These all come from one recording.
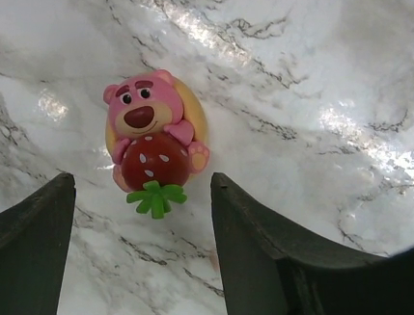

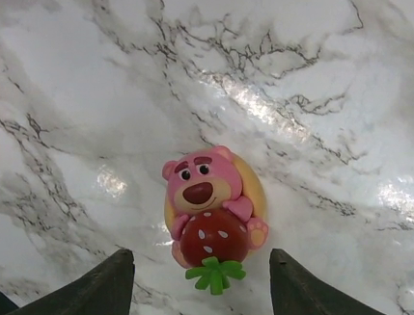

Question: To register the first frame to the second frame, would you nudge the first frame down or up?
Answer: down

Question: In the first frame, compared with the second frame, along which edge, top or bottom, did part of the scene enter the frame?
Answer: bottom

